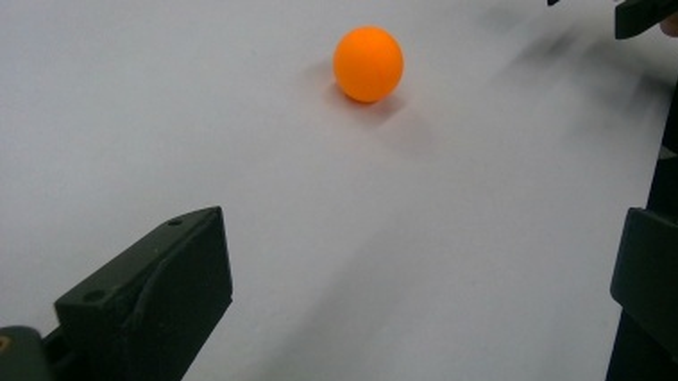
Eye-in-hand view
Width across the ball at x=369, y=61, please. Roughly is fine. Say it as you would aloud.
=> Four centimetres
